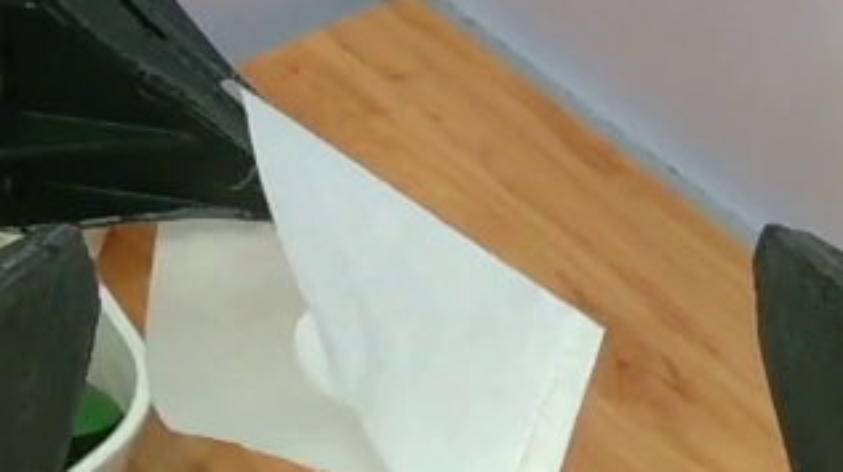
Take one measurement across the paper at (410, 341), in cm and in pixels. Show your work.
Physical size ≈ 11.0 cm
Endpoints: (159, 240), (577, 408)
Size in pixels = √((577 − 159)² + (408 − 240)²) = 450 px
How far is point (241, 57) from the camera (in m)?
1.053
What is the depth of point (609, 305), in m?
0.798
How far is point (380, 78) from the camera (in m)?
0.975
